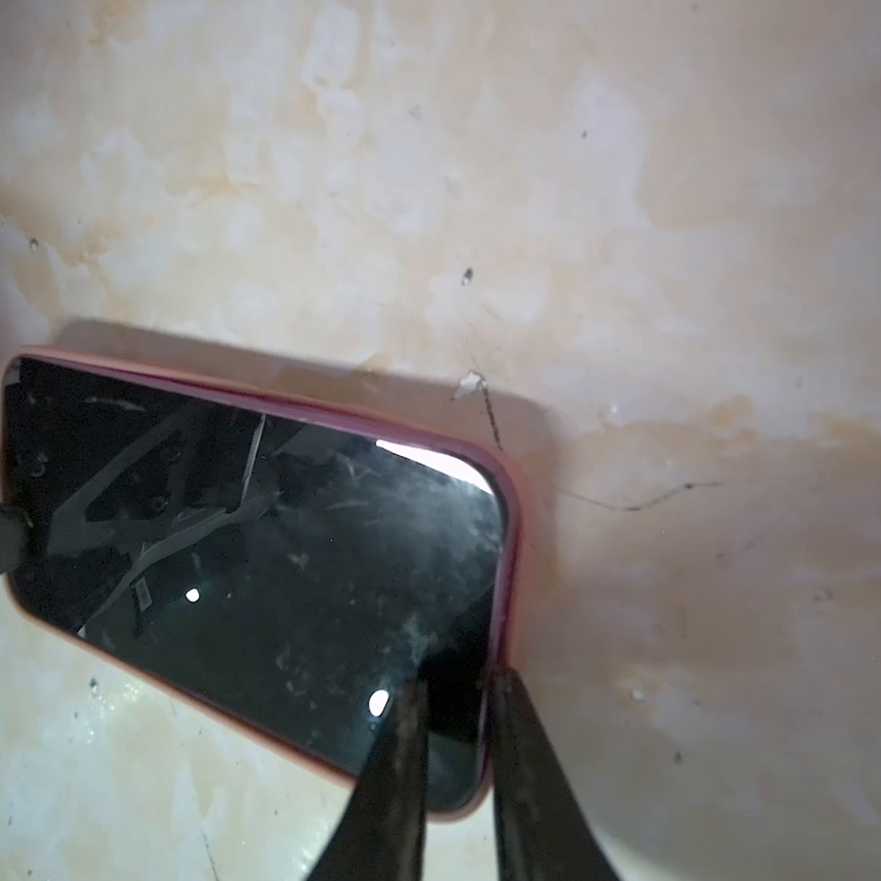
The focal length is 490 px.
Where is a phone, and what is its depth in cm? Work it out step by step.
Pixel: (279, 548)
Endpoints: (213, 711), (286, 397)
Size in pixels = sqrt((286 - 213)**2 + (711 - 397)**2) = 322 px
Real size ~ 7.2 cm
Depth = focal length * real size / size in pixels = 490 * 7.2 / 322 = 11.0 cm
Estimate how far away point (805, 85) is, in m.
0.080
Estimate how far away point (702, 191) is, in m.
0.086
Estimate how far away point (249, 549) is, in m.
0.109
